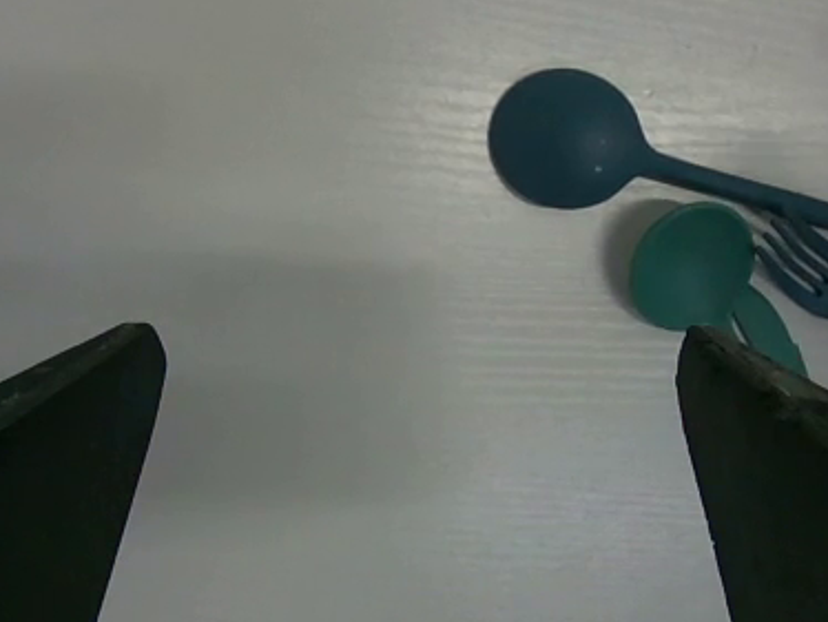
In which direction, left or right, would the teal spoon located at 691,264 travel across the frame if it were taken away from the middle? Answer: Right
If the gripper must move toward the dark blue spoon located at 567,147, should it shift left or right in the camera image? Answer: Right
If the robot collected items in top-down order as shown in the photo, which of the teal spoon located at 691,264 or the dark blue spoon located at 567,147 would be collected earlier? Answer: The dark blue spoon
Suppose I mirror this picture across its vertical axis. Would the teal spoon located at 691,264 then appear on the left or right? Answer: Left
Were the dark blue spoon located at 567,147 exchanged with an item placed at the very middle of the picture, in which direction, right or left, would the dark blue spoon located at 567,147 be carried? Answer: Left
